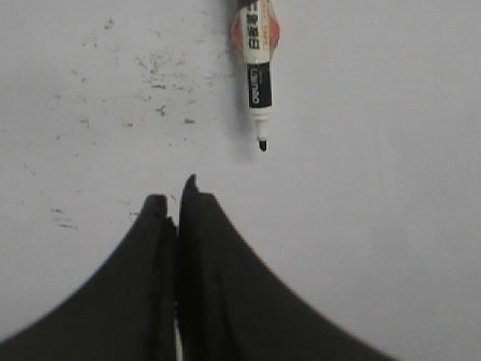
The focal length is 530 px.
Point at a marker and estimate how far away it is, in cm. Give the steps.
Position in the image: (254, 31)
Edge pixels: (231, 35), (279, 34)
Size in pixels = √((279 - 231)² + (35 - 34)²) = 48 px
Physical size ≈ 2.9 cm
Distance from the camera = focal length · physical size / size in pixels = 530 · 2.9 / 48 = 32.0 cm
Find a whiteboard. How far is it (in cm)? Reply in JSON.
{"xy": [40, 74], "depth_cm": 33.3}
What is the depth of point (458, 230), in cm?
36.9
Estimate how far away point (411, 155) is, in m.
0.35
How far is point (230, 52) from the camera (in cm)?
33.0
